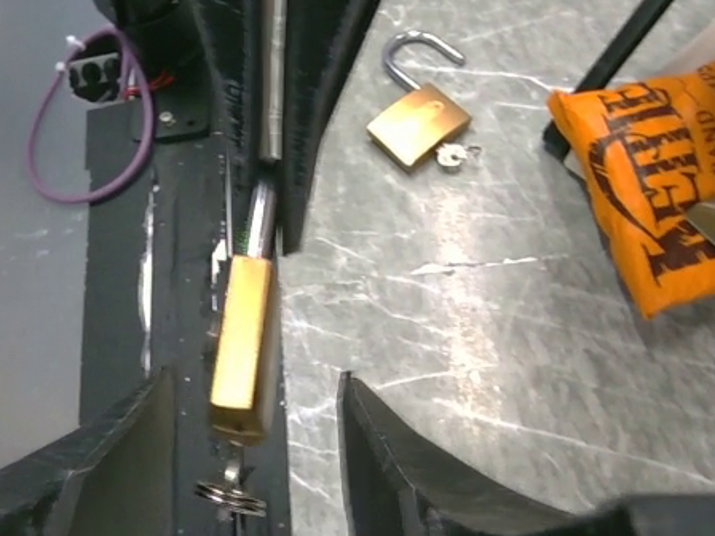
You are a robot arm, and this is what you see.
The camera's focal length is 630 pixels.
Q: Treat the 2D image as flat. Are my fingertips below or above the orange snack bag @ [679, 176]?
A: below
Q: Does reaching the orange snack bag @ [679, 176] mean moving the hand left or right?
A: right
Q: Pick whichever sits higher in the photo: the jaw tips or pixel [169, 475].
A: the jaw tips
